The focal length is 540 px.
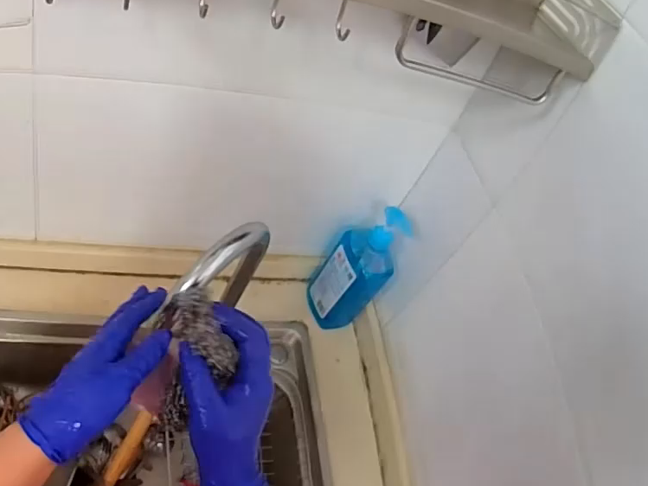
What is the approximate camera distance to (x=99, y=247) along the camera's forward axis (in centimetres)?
80.2

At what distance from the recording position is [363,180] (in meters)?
0.824

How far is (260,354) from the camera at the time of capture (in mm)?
395

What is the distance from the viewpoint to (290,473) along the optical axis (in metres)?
0.797

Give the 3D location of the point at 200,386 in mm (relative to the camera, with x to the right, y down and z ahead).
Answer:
(-87, 106, 376)

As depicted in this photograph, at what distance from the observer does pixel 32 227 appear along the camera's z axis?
2.343ft

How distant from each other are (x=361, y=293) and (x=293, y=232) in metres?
0.152

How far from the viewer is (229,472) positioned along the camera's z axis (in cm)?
37.5

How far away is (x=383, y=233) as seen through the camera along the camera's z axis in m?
0.811

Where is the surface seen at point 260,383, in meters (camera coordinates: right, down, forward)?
(-0.044, 0.105, 0.392)

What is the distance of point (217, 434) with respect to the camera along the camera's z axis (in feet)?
1.233

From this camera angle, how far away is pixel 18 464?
289 millimetres

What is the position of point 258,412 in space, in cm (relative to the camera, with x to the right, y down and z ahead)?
(-4.4, 12.7, 38.8)

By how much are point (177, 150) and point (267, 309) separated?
403 mm
